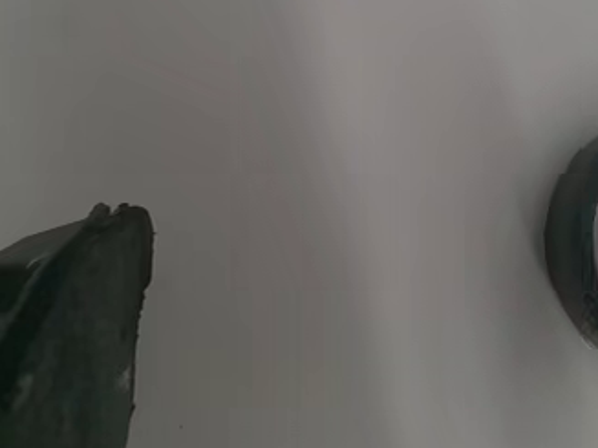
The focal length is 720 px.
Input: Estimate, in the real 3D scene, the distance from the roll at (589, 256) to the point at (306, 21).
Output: 6.2 cm
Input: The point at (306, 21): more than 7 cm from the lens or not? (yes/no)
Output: yes
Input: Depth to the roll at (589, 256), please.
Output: 11.4 cm
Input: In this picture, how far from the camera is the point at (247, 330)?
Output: 12.2 cm
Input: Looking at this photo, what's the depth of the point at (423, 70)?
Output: 12.4 cm
